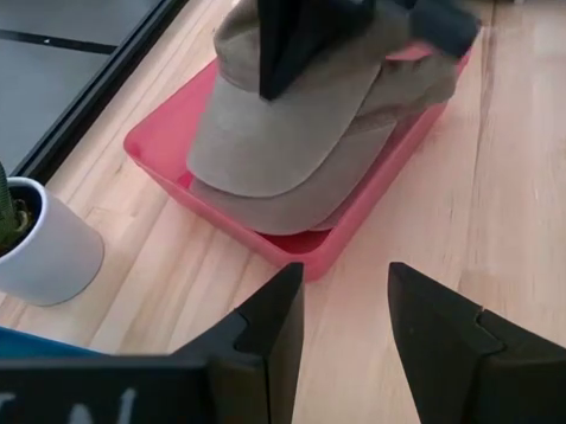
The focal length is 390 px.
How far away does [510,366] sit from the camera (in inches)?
1.99

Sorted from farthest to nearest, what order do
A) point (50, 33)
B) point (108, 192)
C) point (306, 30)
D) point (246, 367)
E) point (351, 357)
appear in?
point (50, 33) > point (108, 192) > point (351, 357) > point (306, 30) > point (246, 367)

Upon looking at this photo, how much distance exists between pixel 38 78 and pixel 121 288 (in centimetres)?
209.5

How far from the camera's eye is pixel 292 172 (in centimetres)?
27.6

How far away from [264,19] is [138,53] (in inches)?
12.40

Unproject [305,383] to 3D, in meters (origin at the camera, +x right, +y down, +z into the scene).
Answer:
(0.016, 0.117, 0.260)

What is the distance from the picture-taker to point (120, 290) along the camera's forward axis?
1.046ft

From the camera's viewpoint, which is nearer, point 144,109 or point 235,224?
point 235,224

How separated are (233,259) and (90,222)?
0.469 feet

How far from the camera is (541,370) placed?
0.044m

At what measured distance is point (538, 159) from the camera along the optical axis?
0.323 metres

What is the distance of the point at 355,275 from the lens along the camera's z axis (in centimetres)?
29.4

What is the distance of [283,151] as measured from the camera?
274 mm

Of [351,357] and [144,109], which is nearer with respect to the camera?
[351,357]

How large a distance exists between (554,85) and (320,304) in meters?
0.324

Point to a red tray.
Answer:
(322, 241)

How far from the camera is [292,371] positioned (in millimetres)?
85

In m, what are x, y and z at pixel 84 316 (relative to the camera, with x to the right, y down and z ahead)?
(-0.154, 0.082, 0.311)
